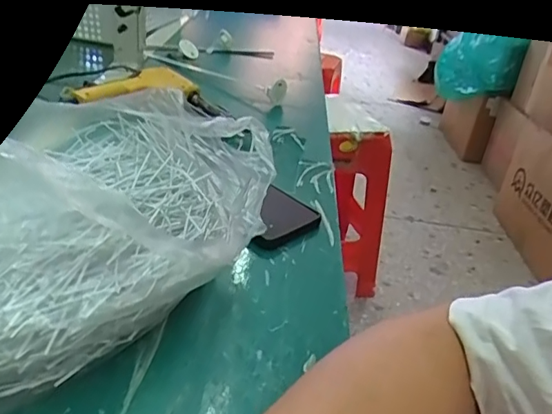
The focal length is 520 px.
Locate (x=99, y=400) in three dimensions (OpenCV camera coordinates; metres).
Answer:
(-0.101, 0.110, 0.295)

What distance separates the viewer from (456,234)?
80.97 inches

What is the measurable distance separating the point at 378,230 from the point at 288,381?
4.513 feet

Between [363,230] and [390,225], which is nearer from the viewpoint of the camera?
[363,230]

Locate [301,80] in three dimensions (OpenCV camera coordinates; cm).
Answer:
(4.7, -23.4, 95.9)

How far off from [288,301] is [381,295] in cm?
129.4

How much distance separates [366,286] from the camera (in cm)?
159.5

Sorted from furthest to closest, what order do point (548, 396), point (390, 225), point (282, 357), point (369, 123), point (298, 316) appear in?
point (390, 225) → point (369, 123) → point (298, 316) → point (282, 357) → point (548, 396)

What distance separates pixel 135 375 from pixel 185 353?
0.034m

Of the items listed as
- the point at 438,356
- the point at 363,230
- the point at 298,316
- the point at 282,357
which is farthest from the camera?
the point at 363,230

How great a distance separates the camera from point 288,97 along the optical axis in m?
0.964

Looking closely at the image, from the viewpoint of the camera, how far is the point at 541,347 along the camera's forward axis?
256mm

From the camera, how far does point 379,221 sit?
1.663 metres

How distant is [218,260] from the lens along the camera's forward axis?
1.068 ft

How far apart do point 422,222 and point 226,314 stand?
6.116 ft

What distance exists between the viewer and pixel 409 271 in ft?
5.807

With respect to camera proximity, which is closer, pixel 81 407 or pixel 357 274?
pixel 81 407

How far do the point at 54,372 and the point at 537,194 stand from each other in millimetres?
1948

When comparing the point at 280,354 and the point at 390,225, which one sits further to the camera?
the point at 390,225

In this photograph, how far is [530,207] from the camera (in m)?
1.985

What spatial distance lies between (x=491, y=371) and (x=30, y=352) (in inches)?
9.45

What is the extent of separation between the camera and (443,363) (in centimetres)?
27.5

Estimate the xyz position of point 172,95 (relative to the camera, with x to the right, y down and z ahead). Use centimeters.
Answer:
(-7.9, -8.6, 39.9)
